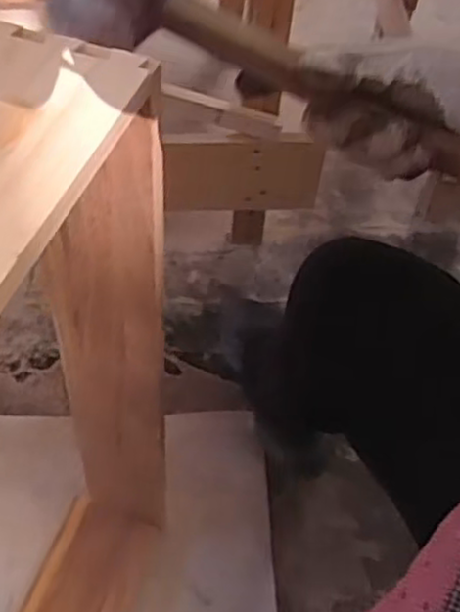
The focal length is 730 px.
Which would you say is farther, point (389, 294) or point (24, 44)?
point (389, 294)

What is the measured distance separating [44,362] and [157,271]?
618 mm

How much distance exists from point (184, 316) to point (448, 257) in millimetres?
432

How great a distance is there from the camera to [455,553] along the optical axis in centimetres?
48.1

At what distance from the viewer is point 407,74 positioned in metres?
0.42

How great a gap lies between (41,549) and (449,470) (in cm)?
52.6

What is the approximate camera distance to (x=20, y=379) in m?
1.05

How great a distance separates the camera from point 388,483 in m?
0.66

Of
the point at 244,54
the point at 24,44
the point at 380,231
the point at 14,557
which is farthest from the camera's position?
the point at 380,231

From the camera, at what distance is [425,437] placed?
0.64 m

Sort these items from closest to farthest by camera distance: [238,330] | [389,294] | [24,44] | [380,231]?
[24,44] < [389,294] < [238,330] < [380,231]

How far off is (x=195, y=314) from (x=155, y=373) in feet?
1.65

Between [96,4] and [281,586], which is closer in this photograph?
[96,4]

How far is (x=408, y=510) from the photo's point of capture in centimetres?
66.0

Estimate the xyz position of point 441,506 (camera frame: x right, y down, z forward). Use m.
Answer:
(0.173, 0.164, 0.649)

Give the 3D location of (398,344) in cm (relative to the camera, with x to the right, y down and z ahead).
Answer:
(13.7, 3.0, 62.1)

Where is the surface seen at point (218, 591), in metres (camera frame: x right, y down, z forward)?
(-0.016, 0.331, 0.900)

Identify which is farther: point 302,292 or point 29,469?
point 29,469

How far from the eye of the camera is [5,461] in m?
0.94

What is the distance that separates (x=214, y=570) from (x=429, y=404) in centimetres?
41.1

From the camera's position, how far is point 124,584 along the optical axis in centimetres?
87.3

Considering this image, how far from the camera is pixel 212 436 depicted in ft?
3.33

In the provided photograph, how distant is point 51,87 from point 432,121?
227mm
